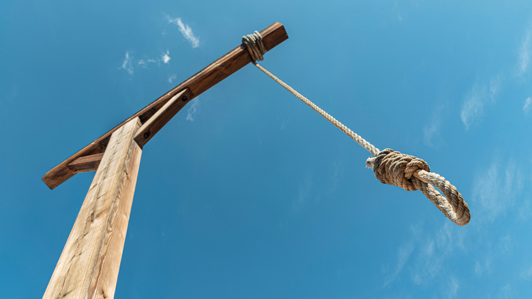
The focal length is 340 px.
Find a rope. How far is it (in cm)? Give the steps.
Position in the image: (385, 158)
Endpoints: (242, 41), (467, 220)
Size in pixels = √((467 − 242)² + (220 − 41)²) = 288 px
True size ≈ 130.0 cm
Depth = focal length × true size / size in pixels = 340 × 130.0 / 288 = 153.5 cm
